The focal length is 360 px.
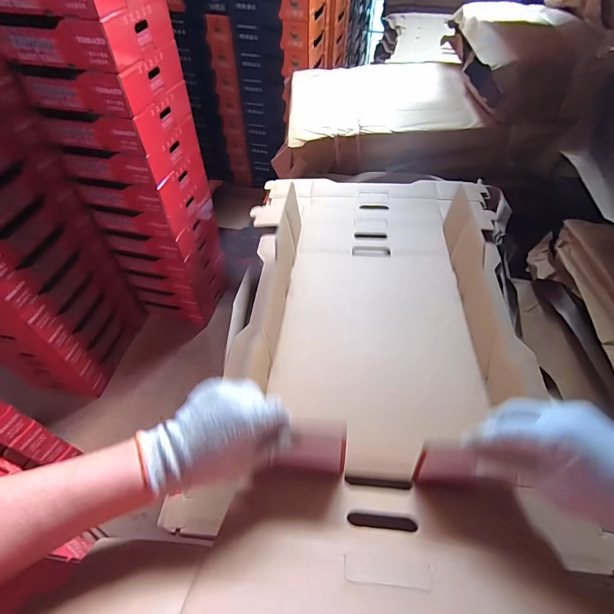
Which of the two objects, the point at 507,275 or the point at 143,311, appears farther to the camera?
the point at 143,311

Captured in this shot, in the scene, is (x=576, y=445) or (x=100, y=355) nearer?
(x=576, y=445)

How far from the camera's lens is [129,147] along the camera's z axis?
0.988 metres

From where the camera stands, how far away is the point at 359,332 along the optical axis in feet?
1.703

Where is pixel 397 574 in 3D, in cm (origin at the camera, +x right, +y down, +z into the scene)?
(7.1, 21.0, 27.9)

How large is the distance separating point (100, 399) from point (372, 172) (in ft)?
4.266

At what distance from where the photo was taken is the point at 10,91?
2.982 feet

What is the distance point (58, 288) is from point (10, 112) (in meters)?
0.489

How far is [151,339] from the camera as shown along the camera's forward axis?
1.565 meters

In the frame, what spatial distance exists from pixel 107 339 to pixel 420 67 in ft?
5.043

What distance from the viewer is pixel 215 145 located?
1.681m

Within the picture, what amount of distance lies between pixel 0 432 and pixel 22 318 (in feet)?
1.024

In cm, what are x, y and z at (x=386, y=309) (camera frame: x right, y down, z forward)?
(12.2, 0.4, 54.2)

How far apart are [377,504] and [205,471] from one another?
0.171m

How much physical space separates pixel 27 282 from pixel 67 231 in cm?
19.7

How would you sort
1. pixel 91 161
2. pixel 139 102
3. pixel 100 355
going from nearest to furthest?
pixel 139 102 < pixel 91 161 < pixel 100 355

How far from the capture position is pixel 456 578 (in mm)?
273

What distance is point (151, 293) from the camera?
5.174ft

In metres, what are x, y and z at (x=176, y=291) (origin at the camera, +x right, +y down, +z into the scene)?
(-0.547, -0.065, 1.510)

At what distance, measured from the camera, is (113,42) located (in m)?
0.812

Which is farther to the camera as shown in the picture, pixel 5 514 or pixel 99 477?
pixel 99 477

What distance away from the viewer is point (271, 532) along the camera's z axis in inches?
12.08

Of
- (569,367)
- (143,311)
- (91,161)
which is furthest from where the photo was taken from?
(143,311)
